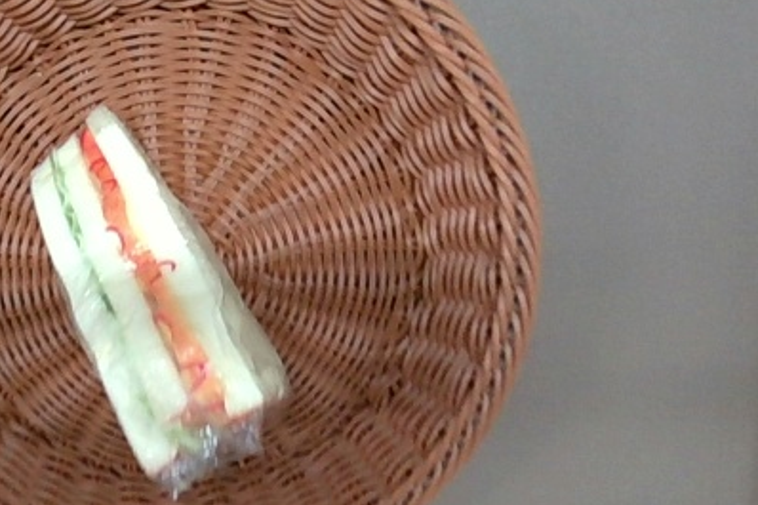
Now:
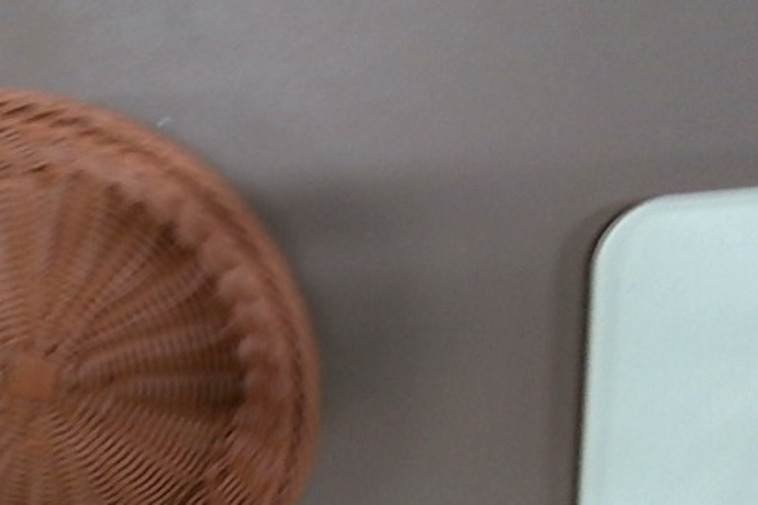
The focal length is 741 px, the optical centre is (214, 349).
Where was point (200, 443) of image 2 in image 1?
[368, 349]
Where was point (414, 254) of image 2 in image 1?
[626, 121]
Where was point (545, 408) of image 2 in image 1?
out of view
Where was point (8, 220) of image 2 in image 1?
[155, 70]
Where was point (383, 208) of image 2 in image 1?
[594, 64]
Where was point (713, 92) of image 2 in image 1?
out of view
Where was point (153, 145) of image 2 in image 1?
out of view
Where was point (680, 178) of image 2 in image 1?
out of view
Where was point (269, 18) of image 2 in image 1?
out of view
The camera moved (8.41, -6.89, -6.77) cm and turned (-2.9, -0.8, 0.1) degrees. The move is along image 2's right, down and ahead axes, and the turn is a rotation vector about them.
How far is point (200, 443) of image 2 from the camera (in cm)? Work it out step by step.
Same point in image 1: (368, 349)
Lens distortion: small
Corrected for the turn = (368, 349) rotated by (2.9, 0.8, -0.1) degrees = (379, 311)
Parallax in x = 379 − 200 = 179 px
Pixels from centre = 379 − 214 = 165 px
Depth = (focal length × move right − pixels from centre × move ahead) ÷ parallax = (741 × 8.41 − 165 × (-6.77)) ÷ 179 = (6231.81 − (-1117.05)) ÷ 179 = 7348.86 ÷ 179 = 41.1 cm
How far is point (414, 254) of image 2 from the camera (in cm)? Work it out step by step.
Same point in image 1: (626, 121)
Lens distortion: small
Corrected for the turn = (626, 121) rotated by (2.9, 0.8, -0.1) degrees = (646, 76)
Parallax in x = 646 − 414 = 232 px
Pixels from centre = 646 − 214 = 432 px
Depth = (focal length × move right − pixels from centre × move ahead) ÷ parallax = (741 × 8.41 − 432 × (-6.77)) ÷ 232 = (6231.81 − (-2924.64)) ÷ 232 = 9156.45 ÷ 232 = 39.5 cm
